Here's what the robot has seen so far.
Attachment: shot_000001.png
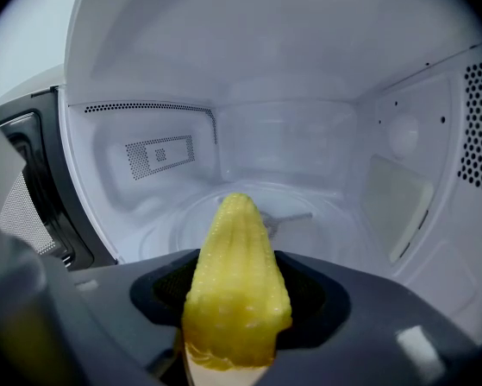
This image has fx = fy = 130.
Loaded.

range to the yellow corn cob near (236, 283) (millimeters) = 64
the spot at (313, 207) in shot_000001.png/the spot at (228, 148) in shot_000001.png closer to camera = spot at (313, 207) in shot_000001.png
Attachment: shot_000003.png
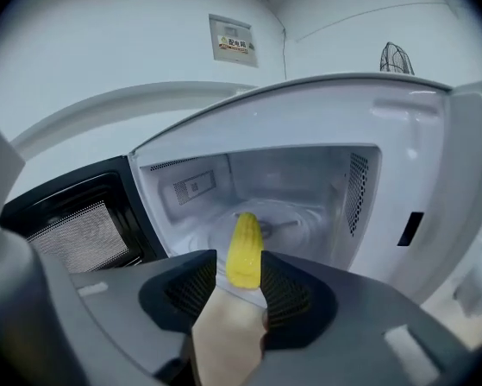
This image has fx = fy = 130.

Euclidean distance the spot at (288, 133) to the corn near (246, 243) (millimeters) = 145
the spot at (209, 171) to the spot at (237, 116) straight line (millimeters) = 324
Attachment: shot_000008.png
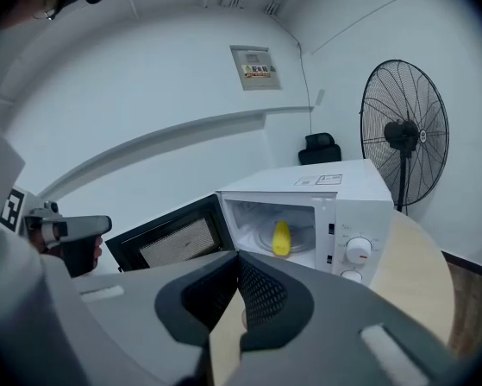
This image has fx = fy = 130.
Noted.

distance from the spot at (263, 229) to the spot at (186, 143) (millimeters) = 1027
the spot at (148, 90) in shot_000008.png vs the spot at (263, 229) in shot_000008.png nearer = spot at (263, 229) in shot_000008.png
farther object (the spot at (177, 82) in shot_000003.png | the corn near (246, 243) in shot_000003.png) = spot at (177, 82) in shot_000003.png
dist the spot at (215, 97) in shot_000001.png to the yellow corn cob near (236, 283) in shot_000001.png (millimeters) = 287
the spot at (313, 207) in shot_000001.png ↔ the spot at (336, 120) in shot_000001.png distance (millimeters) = 160
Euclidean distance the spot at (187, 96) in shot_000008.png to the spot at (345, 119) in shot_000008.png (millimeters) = 1542
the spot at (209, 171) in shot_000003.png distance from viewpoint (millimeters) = 381
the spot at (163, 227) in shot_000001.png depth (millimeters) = 177
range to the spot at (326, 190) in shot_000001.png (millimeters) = 236
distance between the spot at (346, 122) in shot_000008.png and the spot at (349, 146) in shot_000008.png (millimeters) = 257
